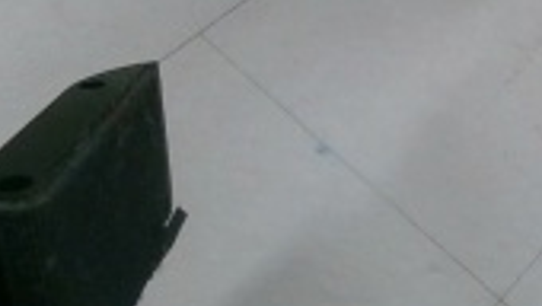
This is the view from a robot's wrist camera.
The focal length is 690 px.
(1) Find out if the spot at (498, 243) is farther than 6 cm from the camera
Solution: yes
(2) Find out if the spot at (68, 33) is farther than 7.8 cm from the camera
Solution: yes
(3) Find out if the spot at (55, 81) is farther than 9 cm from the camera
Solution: yes
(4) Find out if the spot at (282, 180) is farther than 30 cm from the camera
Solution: no
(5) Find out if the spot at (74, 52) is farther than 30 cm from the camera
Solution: no
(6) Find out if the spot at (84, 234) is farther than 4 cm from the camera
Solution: yes
